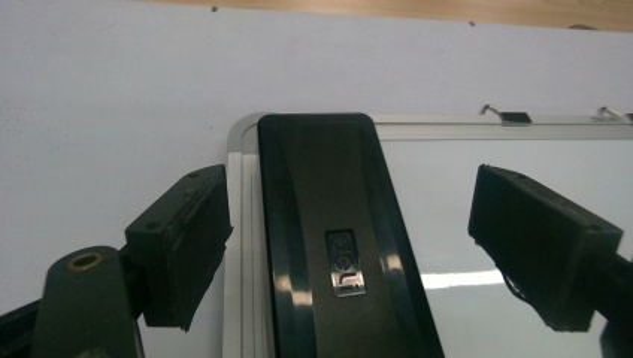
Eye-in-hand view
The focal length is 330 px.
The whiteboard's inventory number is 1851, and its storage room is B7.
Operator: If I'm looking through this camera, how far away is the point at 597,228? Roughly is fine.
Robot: 6 centimeters
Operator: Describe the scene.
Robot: Two black gripper fingers are open on either side of a long black object with a small raised logo. Behind it is a framed whiteboard with metal hooks along one edge, on a pale surface. A strip of wood-coloured material runs along the top of the view.
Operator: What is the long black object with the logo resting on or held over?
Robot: The edge of the whiteboard
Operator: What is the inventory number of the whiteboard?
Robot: 1851
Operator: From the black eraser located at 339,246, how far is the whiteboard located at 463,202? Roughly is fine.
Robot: 8 centimeters
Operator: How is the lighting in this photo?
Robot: It is rather dim, with bright reflections on the glossy surfaces.
